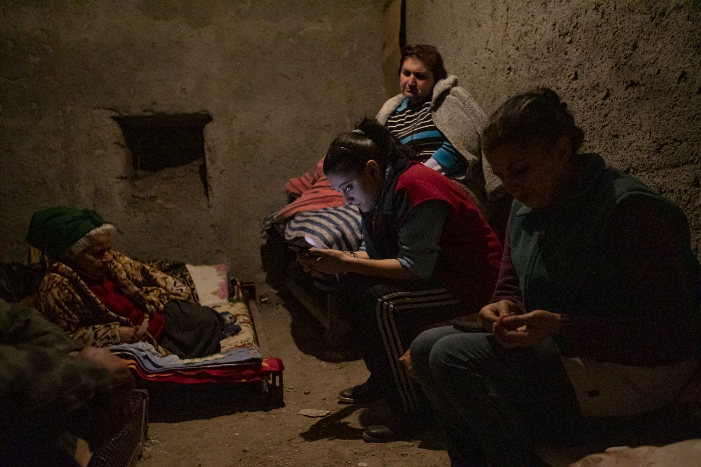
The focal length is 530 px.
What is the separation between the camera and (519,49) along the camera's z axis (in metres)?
2.65

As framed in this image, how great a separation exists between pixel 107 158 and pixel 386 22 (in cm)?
250

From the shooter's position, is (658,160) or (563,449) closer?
(563,449)

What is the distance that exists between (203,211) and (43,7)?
1901 millimetres

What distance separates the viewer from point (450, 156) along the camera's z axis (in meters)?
2.96

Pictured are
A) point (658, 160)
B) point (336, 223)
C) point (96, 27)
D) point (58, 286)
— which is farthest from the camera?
point (96, 27)

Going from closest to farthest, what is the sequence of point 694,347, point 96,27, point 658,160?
point 694,347 → point 658,160 → point 96,27

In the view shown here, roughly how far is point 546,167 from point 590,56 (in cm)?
98

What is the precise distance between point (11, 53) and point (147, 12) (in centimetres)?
103

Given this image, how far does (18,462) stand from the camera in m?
1.13

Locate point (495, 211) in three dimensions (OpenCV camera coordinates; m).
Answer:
(0.81, -0.12, 2.96)

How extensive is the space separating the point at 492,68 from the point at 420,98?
1.58ft

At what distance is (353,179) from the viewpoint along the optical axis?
219 cm

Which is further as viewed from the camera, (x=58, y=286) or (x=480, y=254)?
(x=58, y=286)

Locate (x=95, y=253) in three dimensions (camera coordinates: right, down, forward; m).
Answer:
(-1.31, 0.10, 2.73)

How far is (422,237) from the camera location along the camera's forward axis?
6.79 feet

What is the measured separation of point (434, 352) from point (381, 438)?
0.81 meters

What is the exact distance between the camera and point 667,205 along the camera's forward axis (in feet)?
4.11

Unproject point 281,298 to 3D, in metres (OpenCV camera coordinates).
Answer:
(-0.57, 0.54, 4.41)

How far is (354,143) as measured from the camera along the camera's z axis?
86.6 inches

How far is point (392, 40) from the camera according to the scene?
424 cm

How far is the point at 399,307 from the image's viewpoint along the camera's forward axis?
2.09 meters

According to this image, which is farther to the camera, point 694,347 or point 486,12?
point 486,12
